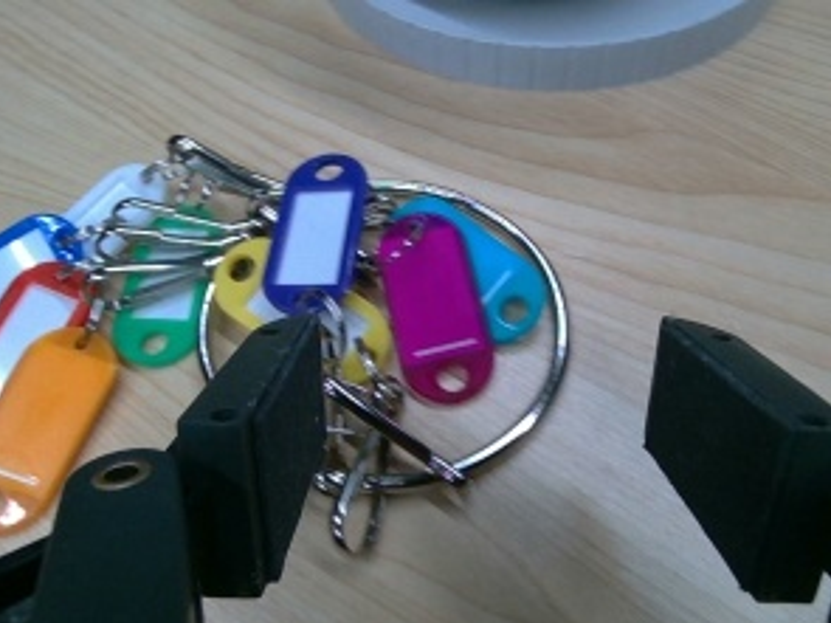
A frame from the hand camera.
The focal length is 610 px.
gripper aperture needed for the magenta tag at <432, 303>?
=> 0.020 m
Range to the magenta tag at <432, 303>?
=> 0.142 m
